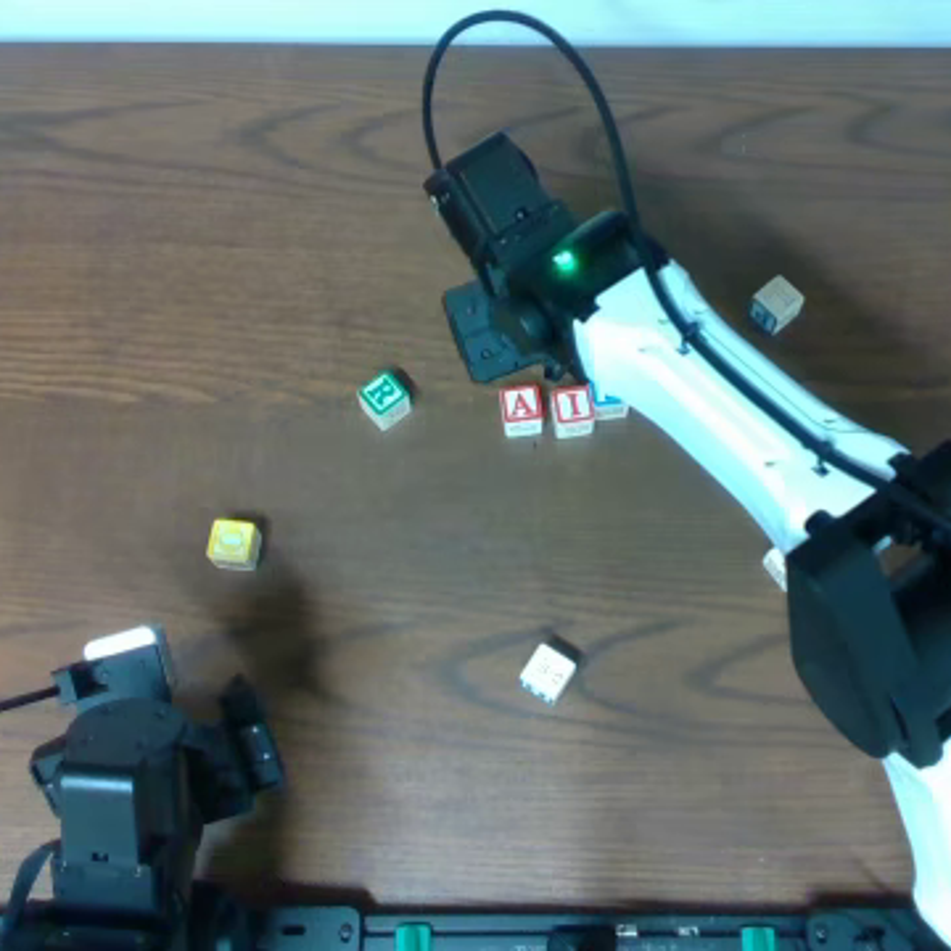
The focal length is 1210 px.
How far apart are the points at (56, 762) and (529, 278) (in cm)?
40.7
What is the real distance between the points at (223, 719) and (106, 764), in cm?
14.3
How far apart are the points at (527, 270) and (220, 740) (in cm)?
33.2
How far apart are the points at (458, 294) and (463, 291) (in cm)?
0.4
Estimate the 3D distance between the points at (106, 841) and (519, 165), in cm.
41.0
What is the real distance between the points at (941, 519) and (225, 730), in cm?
42.6
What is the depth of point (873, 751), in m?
0.547
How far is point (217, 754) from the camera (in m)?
0.717
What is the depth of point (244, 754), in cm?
74.3
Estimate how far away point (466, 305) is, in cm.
79.1
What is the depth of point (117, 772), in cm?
57.3
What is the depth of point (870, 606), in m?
0.494
